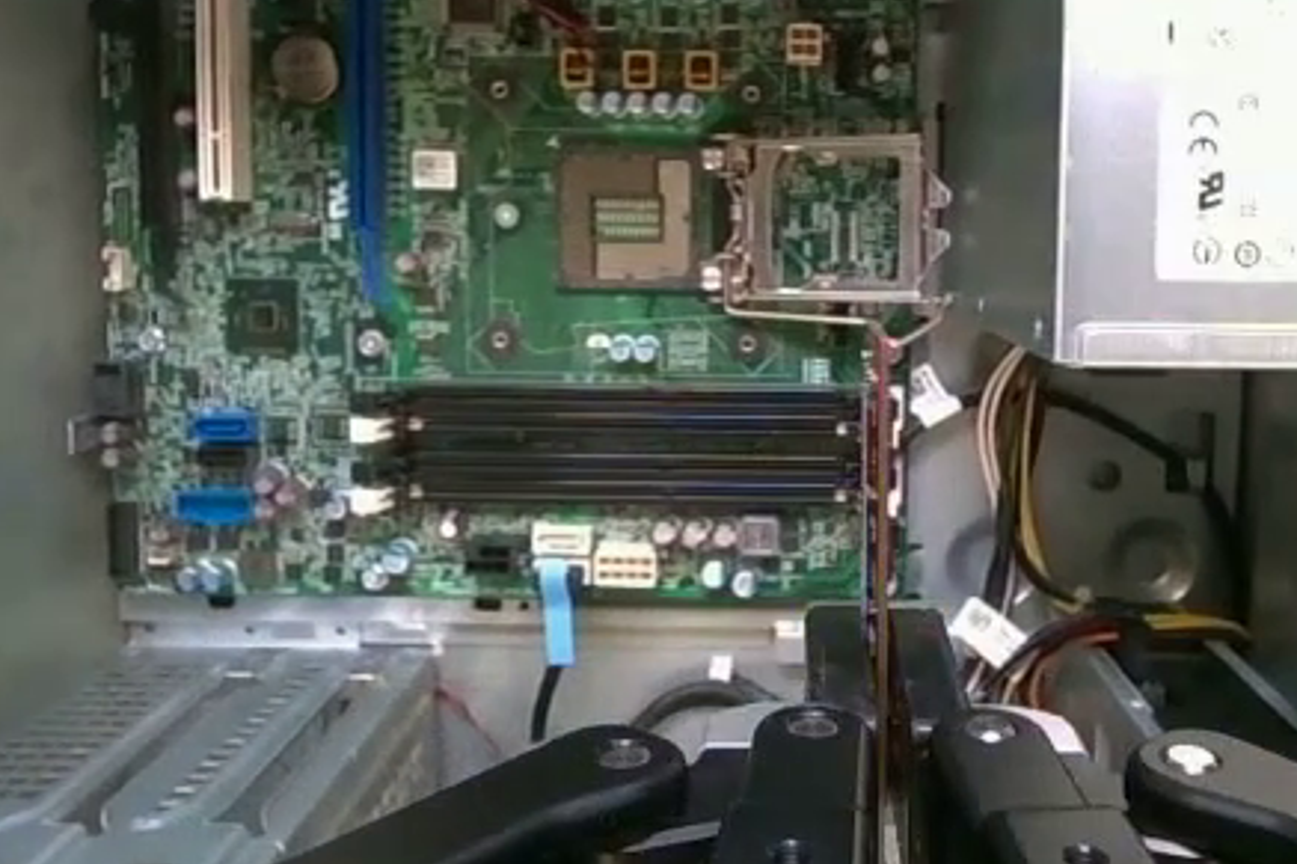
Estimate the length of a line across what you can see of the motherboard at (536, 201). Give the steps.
True span ≈ 24.3 cm
Edges: (109, 189), (928, 213)
Apparent span = √((928 − 109)² + (213 − 189)²) = 819 px
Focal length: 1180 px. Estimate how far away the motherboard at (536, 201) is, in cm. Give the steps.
Distance from the camera = focal length × true span ÷ apparent span = 1180 × 24.3 ÷ 819 = 35.0 cm
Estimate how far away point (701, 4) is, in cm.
34.6
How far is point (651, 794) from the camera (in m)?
0.105
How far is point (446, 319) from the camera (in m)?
0.354
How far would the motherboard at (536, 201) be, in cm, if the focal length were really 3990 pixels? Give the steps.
Distance from the camera = focal length × true span ÷ apparent span = 3990 × 24.3 ÷ 819 = 118.4 cm
